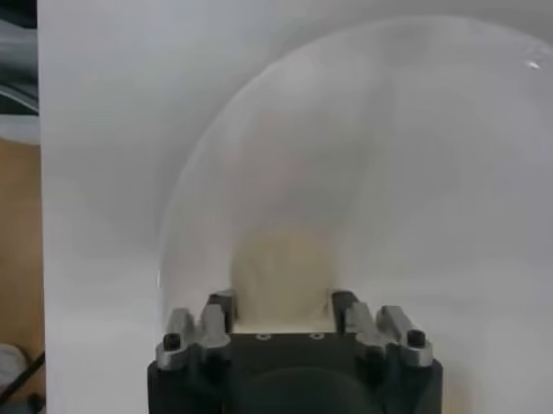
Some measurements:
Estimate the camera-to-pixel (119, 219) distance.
0.238 meters
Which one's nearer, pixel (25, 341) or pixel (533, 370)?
pixel (533, 370)
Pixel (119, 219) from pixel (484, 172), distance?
0.234 meters
